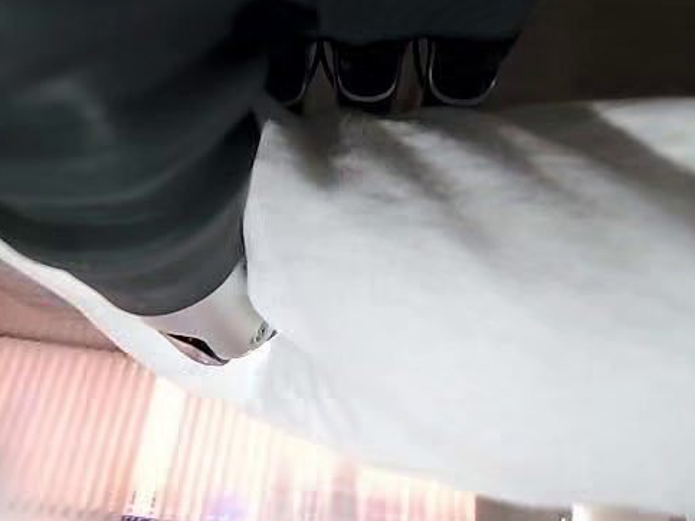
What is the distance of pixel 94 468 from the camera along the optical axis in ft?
4.960

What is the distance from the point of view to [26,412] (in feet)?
5.084

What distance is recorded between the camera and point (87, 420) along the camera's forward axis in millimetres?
1571

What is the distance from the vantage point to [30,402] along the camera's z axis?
5.138 feet
